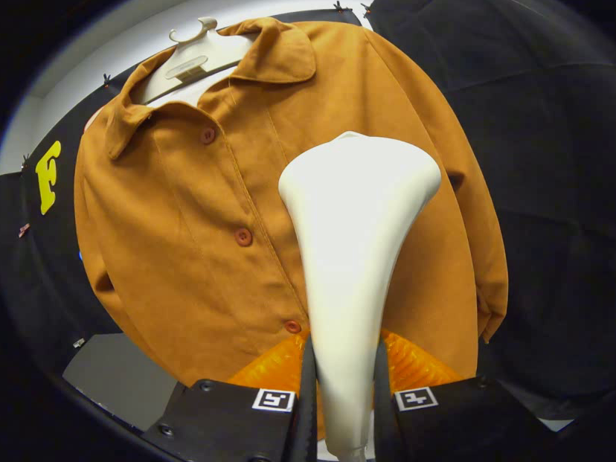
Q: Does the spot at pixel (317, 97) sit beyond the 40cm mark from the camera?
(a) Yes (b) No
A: b
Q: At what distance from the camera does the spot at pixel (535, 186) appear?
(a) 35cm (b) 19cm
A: a
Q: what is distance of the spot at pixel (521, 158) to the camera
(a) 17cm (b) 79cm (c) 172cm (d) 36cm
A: d
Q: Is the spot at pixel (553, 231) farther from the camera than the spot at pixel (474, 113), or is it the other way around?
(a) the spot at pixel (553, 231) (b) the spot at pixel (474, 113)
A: b
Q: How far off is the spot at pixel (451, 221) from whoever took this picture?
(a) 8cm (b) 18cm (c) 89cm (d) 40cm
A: b
